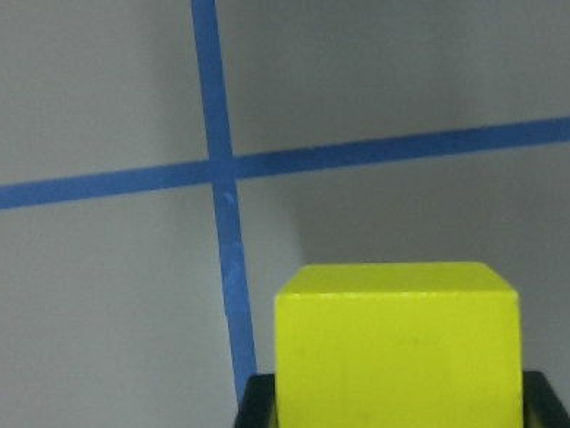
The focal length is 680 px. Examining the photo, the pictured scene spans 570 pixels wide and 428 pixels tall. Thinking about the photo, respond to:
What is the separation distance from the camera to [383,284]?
14.3 cm

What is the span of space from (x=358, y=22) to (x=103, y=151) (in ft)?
0.378

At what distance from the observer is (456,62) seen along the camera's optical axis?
25.8 centimetres

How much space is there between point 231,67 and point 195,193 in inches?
2.07

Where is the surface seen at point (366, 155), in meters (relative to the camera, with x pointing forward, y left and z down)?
(0.266, -0.032, -0.023)

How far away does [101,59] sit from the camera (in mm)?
276

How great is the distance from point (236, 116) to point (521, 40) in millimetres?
116

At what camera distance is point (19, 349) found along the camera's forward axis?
0.958 feet

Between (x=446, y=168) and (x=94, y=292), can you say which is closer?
(x=446, y=168)

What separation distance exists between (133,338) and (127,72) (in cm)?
10.8

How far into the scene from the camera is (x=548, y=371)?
265 mm

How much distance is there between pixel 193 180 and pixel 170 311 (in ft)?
0.178

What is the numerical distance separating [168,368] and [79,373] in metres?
0.037

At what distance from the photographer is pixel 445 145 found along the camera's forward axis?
0.857 feet

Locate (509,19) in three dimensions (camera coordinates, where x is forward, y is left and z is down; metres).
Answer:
(0.254, -0.087, -0.076)

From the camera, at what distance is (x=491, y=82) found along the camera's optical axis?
25.7 cm

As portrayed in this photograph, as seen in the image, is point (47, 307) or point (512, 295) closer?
point (512, 295)

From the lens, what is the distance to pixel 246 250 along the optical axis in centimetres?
27.6

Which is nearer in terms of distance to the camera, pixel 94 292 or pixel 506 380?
pixel 506 380

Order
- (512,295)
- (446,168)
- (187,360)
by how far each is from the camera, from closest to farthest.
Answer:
(512,295)
(446,168)
(187,360)

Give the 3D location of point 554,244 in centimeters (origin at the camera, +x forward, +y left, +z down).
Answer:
(25.9, -10.5, 1.2)

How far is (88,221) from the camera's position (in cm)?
28.3

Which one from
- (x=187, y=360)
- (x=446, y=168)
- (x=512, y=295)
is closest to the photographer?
(x=512, y=295)
